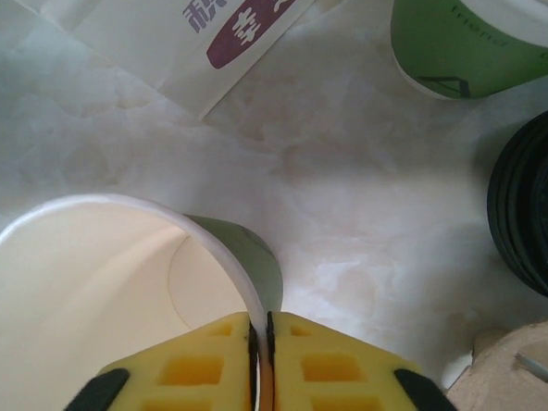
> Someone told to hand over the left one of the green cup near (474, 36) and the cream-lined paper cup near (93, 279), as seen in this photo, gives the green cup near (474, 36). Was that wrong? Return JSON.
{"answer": "yes"}
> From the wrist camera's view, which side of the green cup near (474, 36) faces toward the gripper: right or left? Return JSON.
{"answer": "left"}
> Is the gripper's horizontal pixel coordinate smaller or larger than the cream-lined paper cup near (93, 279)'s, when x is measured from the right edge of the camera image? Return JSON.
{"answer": "smaller"}
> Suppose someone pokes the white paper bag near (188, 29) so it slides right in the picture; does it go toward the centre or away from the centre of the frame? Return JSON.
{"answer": "toward the centre"}
